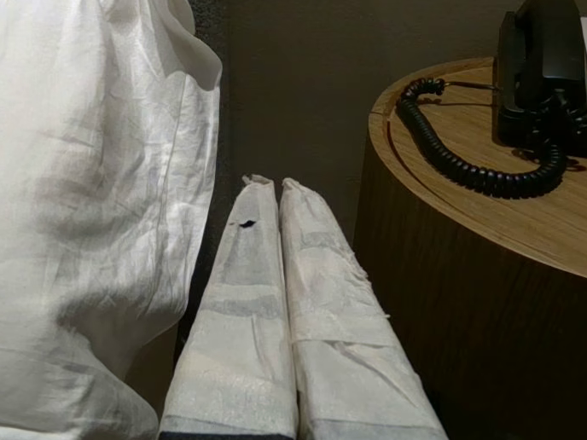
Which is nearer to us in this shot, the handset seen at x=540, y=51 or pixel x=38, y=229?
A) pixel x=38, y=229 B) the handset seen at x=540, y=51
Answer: A
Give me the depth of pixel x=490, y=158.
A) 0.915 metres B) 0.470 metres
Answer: B
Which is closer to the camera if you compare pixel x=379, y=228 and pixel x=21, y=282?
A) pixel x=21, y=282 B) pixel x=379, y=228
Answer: A
